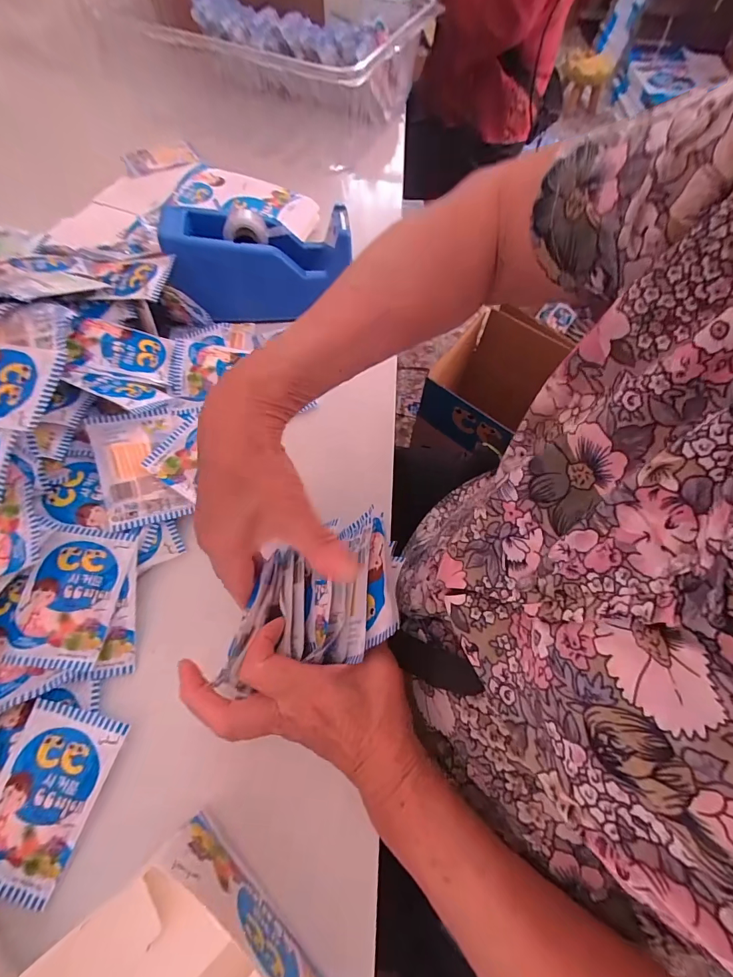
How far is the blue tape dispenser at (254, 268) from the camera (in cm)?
43.7
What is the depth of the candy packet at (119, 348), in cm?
37.3
